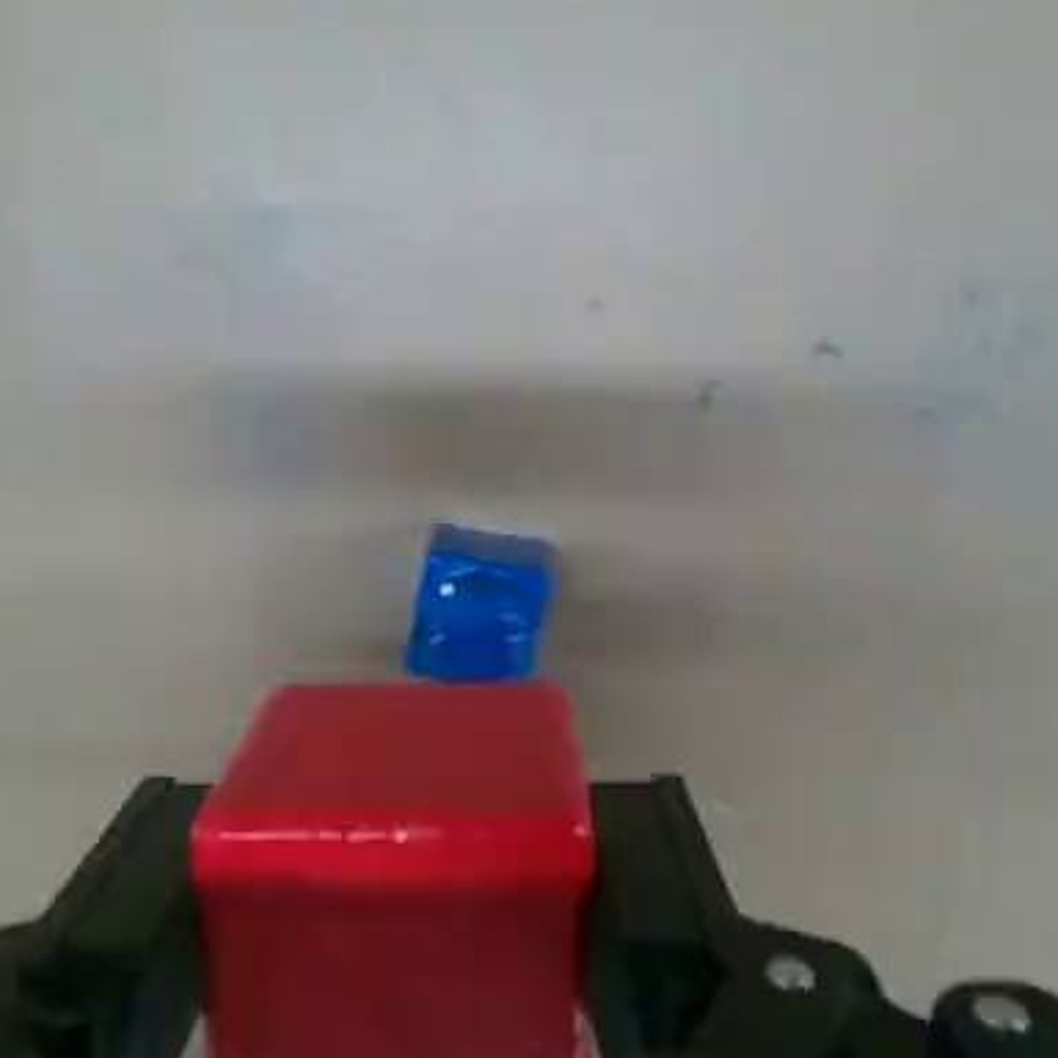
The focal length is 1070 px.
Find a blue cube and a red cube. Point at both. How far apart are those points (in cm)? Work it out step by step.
Blue cube: at (489, 579), depth ≈ 25.8 cm
Red cube: at (392, 838), depth ≈ 11.9 cm
Offset in the image plane ≈ 2.0 cm
Depth offset = 25.8 - 11.9 = 13.9 cm
Straight-line distance = √(offset in the image plane² + depth offset²) = √(2.0² + 13.9²) = 14.0 cm
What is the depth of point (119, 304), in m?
0.277
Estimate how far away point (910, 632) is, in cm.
29.1
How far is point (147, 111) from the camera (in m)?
0.269
